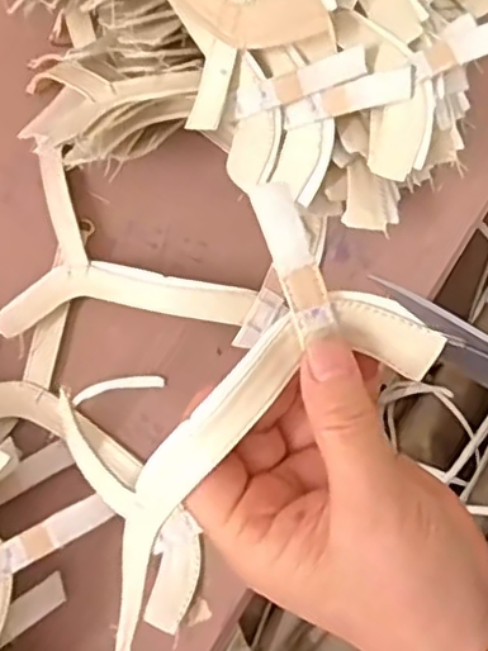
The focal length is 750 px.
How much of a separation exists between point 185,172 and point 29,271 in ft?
0.321

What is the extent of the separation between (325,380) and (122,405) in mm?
173

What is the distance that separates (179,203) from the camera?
1.313 ft

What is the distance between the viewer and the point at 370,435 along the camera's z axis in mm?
238

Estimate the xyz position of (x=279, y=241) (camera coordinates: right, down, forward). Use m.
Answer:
(0.012, -0.027, 0.237)

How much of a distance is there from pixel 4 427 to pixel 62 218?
10.7 centimetres

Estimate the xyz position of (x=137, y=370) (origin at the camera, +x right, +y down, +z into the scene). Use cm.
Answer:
(-5.3, 2.2, 39.1)

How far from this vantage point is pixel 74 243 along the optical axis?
390 millimetres

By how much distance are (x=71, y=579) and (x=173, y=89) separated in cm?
23.5

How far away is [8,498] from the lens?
382 millimetres

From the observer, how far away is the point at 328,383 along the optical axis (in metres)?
0.242

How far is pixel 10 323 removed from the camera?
0.388m

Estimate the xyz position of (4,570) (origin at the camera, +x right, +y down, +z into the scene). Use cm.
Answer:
(-10.1, 10.3, 34.1)

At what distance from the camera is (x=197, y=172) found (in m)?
0.400

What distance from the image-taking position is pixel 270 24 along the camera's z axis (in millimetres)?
319

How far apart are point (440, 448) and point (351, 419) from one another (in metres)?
0.183

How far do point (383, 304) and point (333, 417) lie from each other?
4.3 centimetres

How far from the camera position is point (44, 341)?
1.300 ft
